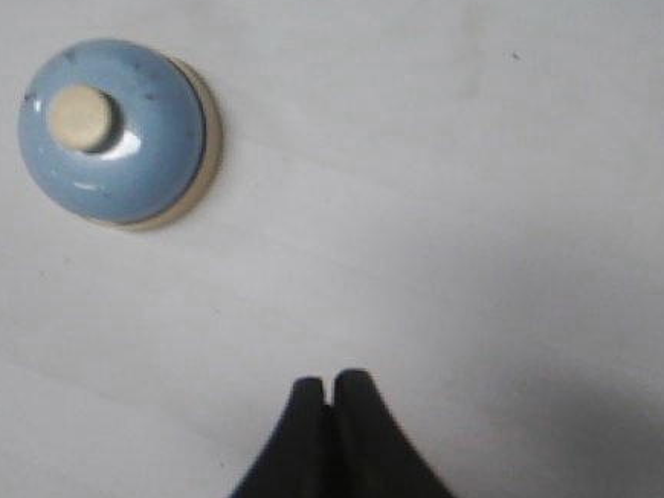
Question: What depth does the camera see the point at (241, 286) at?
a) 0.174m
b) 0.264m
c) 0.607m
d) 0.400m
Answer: b

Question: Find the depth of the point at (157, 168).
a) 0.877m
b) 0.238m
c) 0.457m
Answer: b

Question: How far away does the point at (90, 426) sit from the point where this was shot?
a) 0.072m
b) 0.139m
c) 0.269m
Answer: c

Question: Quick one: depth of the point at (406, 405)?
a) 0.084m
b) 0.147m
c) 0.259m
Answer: c

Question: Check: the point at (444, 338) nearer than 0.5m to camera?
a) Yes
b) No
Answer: a

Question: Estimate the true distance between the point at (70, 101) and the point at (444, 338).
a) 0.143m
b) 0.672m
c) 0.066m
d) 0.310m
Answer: a

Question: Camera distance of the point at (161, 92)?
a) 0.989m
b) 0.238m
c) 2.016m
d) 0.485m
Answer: b

